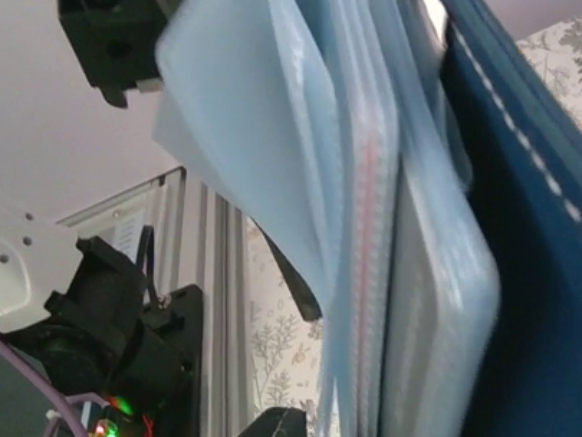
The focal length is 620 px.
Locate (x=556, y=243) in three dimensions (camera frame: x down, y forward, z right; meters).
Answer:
(0.002, 0.049, 0.022)

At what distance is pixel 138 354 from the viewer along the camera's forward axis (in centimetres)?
48.5

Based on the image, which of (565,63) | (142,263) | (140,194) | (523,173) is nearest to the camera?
(523,173)

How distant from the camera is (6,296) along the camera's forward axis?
416mm

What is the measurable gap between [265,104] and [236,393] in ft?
1.488

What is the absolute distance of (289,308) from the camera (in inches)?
21.24

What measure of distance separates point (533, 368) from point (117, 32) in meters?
0.140

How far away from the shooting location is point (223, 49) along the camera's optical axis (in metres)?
0.080

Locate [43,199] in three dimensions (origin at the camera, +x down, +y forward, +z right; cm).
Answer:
(-2.3, 79.6, -28.7)

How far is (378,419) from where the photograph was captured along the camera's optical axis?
8.0 cm

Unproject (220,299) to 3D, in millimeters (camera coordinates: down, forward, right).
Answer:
(75, 589, -61)

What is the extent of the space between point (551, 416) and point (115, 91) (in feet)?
0.534

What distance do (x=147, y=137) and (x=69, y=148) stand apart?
0.086 metres

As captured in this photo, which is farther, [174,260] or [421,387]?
[174,260]

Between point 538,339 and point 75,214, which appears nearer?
point 538,339

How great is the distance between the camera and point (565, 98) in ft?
1.776

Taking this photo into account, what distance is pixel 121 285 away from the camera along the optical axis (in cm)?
46.7

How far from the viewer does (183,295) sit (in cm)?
60.5

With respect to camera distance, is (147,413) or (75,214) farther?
(75,214)

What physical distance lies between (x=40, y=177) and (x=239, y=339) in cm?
36.7

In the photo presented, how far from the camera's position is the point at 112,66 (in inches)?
6.90

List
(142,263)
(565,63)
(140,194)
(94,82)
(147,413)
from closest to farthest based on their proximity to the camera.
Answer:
(94,82) → (147,413) → (565,63) → (142,263) → (140,194)
